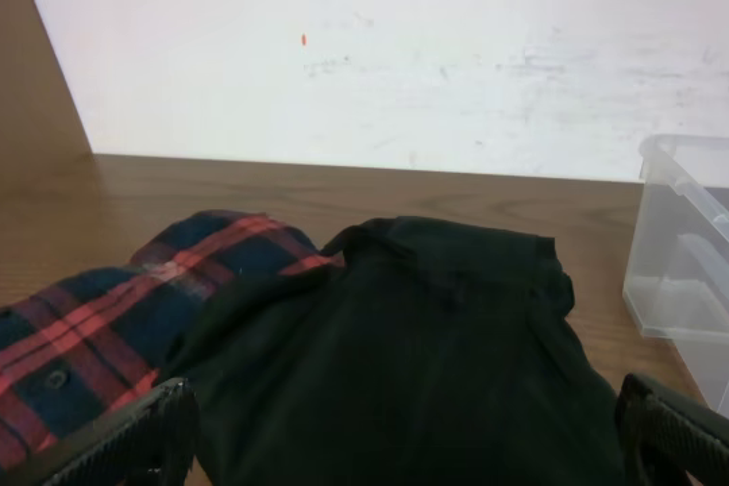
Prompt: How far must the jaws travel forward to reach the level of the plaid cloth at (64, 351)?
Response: 12.9 centimeters

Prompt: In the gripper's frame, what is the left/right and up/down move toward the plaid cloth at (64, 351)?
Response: left: 19.5 centimeters and down: 9.6 centimeters

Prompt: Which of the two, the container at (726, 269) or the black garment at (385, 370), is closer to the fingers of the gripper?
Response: the black garment

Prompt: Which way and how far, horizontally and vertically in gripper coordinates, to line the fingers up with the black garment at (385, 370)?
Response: left: 0.7 centimeters and down: 10.9 centimeters

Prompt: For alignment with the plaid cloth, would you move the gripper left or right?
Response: left

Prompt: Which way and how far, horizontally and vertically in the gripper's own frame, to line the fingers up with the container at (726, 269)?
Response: right: 18.0 centimeters and down: 4.5 centimeters

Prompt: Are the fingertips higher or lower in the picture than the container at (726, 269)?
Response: lower

